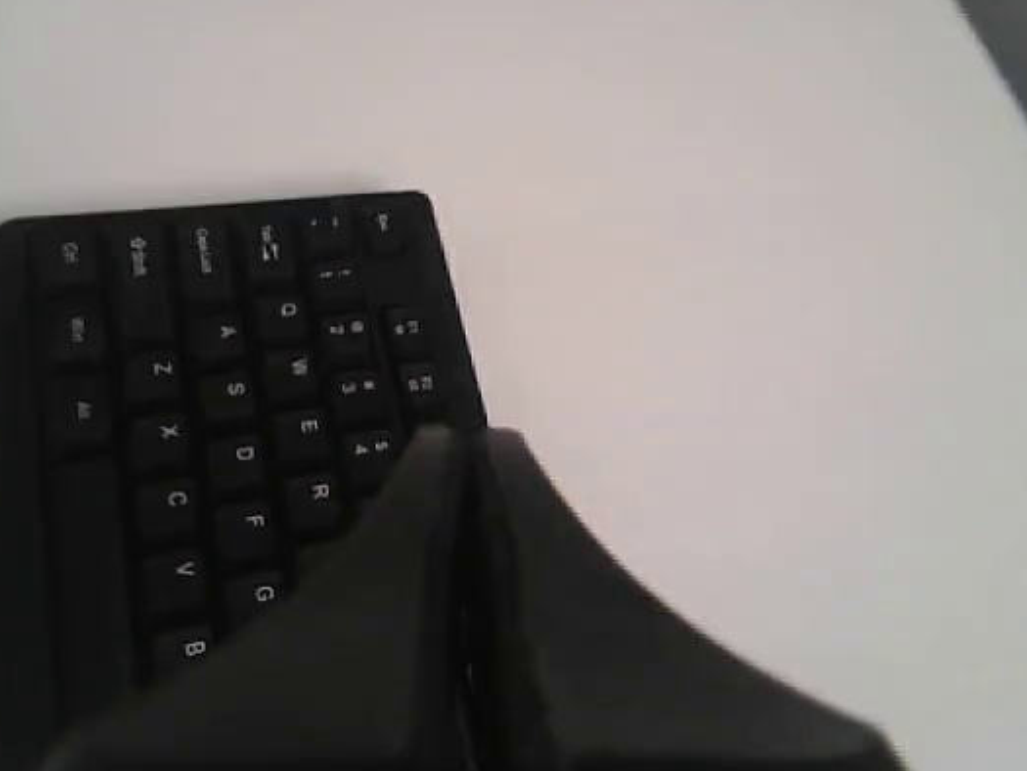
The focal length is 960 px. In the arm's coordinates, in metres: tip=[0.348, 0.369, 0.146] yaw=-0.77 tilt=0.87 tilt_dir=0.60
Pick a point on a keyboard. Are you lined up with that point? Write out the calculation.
Keyboard: pixel (165, 361)
Going straight down, the gripper lands at: (298, 685)
Gap right in the image ~ -0.048 m
Gap up in the image ~ 0.082 m
Image right, in the arm's axes = (cos(yaw), sin(yaw)) = (cos(-0.77), sin(-0.77)) = (0.718, -0.696)
Image up, in the arm's axes = (-sin(yaw), cos(yaw)) = (0.696, 0.718)
Move = gap right * image right + gap up * image up = -0.048 * (0.718, -0.696) + 0.082 * (0.696, 0.718) = (0.023, 0.092) m
New position = tip + move = (0.348, 0.369) + (0.023, 0.092) = (0.371, 0.461) m
Distance to move = sqrt(0.023**2 + 0.092**2) = 0.095 m
Lined up (within 0.02 m)? 0.095 >= 0.02, so no
